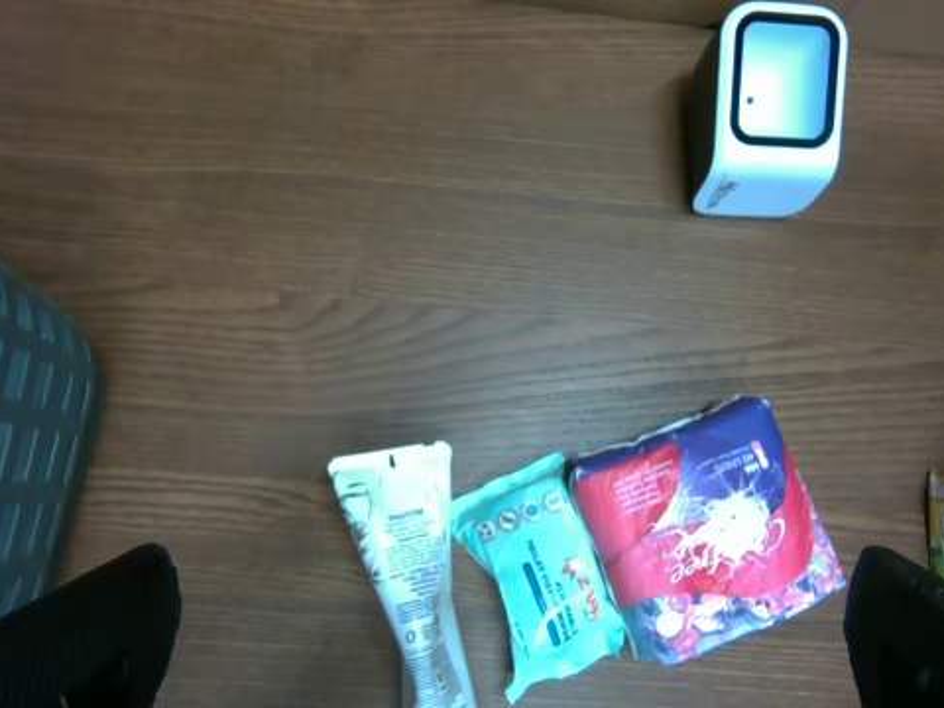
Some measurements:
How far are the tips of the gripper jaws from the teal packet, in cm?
29.8

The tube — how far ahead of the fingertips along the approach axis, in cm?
23.3

